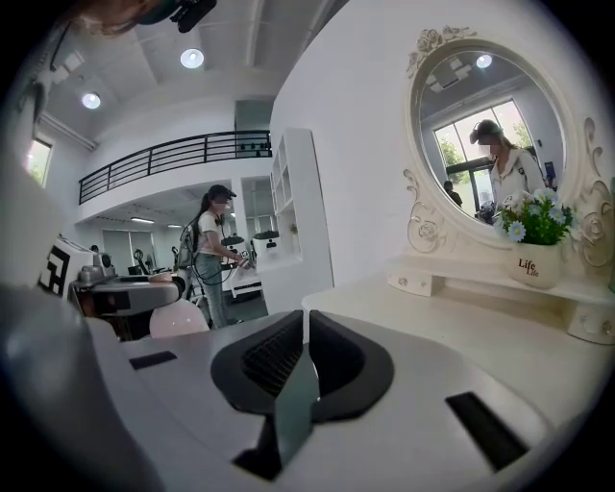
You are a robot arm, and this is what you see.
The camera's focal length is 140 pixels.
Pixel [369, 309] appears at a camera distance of 0.37m.
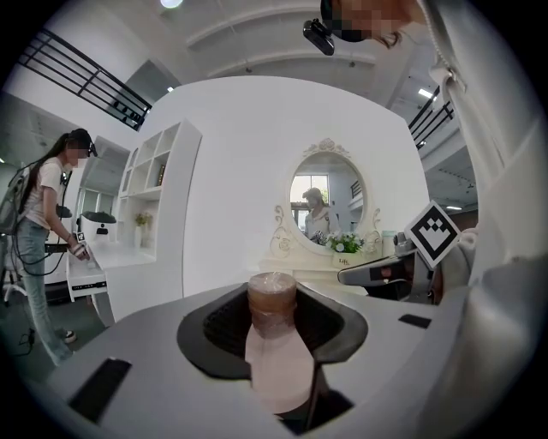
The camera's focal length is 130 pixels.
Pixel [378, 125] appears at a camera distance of 0.70m.
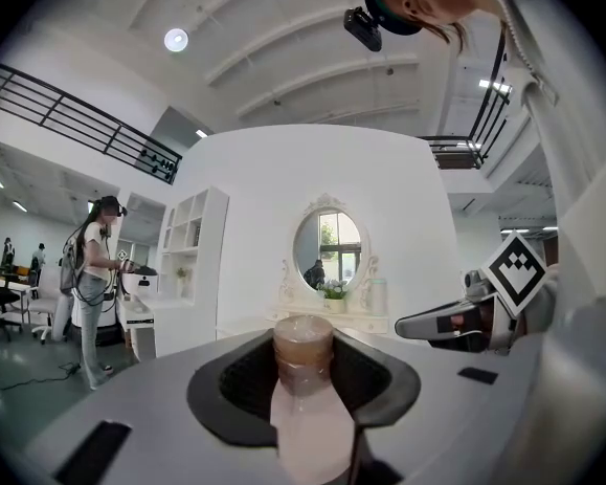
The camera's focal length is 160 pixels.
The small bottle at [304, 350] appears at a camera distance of 0.08m.
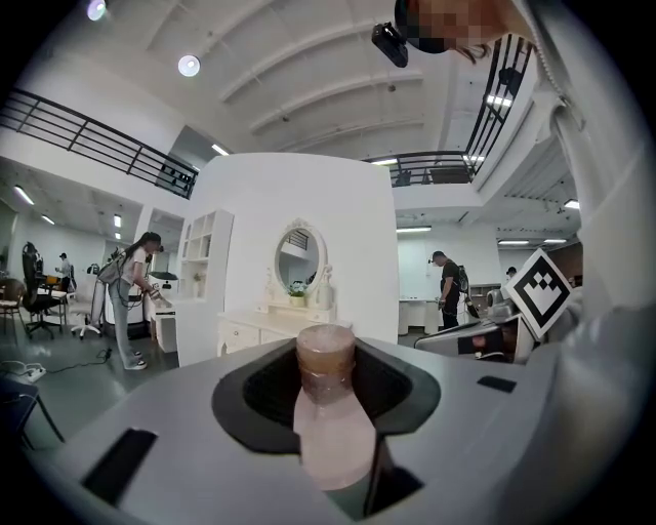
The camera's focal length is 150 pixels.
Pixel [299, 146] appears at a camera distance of 4.68m.
